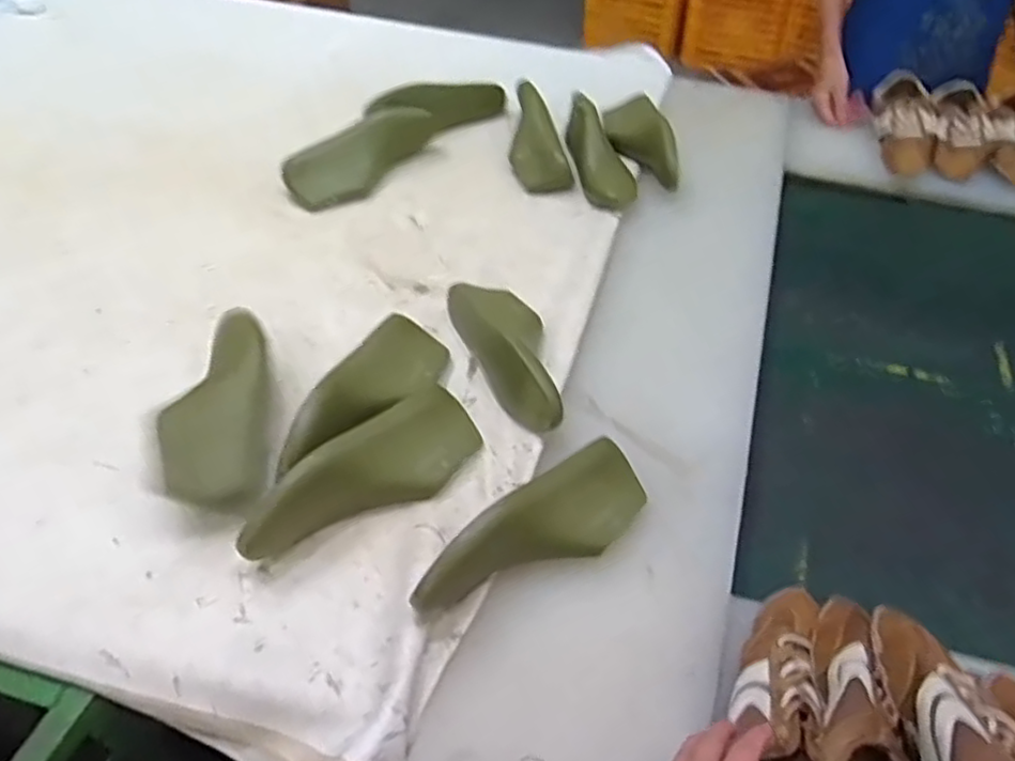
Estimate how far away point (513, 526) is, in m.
0.652
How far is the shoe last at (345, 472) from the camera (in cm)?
72.1
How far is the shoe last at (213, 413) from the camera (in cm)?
76.6
